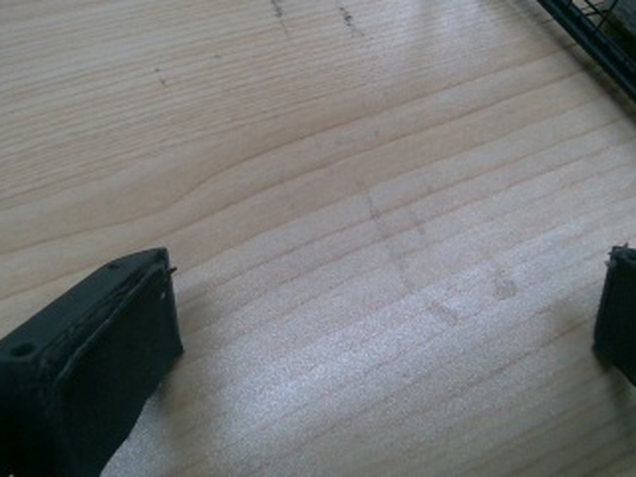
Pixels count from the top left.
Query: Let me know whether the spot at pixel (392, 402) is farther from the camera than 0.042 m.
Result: Yep.
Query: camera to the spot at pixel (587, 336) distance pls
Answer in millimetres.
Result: It's about 95 mm away.
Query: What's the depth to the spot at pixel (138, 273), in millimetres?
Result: I'd estimate 76 mm.
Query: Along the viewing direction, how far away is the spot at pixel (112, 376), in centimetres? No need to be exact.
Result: It's about 7 cm away.
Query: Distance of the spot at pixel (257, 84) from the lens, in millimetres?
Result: Somewhere near 135 mm.
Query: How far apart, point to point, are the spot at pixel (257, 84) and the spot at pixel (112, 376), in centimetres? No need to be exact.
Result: roughly 10 cm
